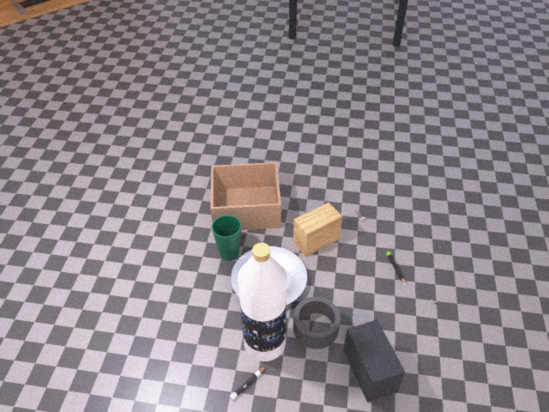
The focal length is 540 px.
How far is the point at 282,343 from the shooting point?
1098 millimetres

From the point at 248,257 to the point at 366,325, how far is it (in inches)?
13.51

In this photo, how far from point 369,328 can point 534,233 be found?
565mm

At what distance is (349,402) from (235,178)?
0.64 m

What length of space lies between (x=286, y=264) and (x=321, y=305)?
5.90 inches

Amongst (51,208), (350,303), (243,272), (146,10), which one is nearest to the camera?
(243,272)

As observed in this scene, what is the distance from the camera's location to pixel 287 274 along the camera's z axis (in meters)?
1.25

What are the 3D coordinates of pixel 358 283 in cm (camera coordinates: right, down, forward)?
(19.4, 17.9, 124.0)

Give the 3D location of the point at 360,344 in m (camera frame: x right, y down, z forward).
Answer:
(0.166, 0.266, 1.036)

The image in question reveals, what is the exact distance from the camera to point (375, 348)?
103.1 centimetres

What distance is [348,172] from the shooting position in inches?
58.98

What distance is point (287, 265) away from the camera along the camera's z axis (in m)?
1.27

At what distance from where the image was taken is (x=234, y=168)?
1400 mm

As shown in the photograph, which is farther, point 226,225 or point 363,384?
point 226,225

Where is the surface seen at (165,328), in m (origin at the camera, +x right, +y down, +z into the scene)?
(-0.234, 0.264, 1.163)

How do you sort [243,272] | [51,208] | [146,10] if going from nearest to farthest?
1. [243,272]
2. [51,208]
3. [146,10]

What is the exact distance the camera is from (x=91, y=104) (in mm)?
1723

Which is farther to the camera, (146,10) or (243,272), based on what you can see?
(146,10)

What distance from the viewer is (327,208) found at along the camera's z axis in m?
1.29

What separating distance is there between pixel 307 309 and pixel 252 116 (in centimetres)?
72.7

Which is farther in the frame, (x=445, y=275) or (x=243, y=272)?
(x=445, y=275)

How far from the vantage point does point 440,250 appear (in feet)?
4.29

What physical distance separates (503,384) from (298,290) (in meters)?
0.46
